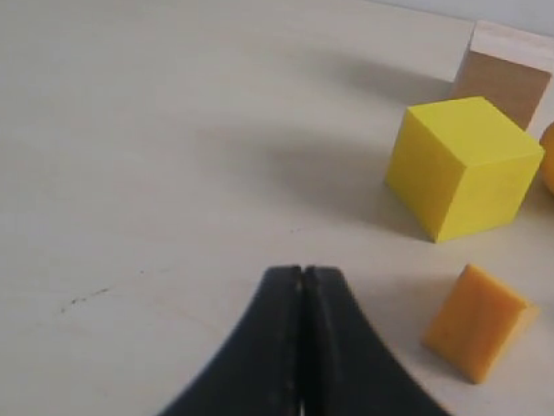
Q1. Let me know the depth of pixel (67, 255). (Unit: inches)
A1. about 13.7 inches

Q2. Who is nearer to the camera, pixel (155, 412) or pixel (505, 96)?
A2. pixel (155, 412)

Q3. What is the distance between the camera and pixel (434, 278), in inches?
A3. about 14.5 inches

Q4. So how far is pixel (155, 412) from pixel (434, 278), in inches?
A4. about 6.5 inches

